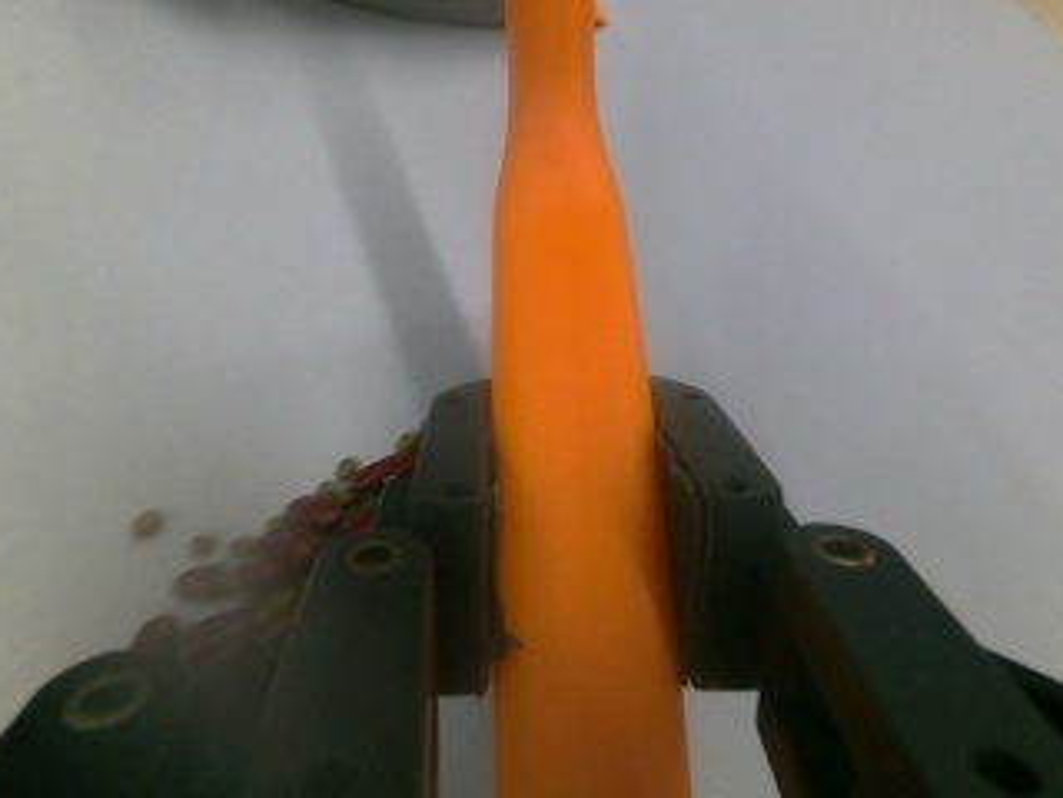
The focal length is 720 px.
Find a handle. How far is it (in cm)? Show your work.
Position in the image: (566, 251)
Opposite edges: (493, 399), (649, 398)
Size in the image = sqrt((649 - 493)^2 + (399 - 398)^2) = 156 px
True size ≈ 2.0 cm
Distance = focal length * true size / size in the image = 720 * 2.0 / 156 = 9.2 cm
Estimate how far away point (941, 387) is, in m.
0.190
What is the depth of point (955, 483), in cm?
17.6
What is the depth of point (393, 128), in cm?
21.2
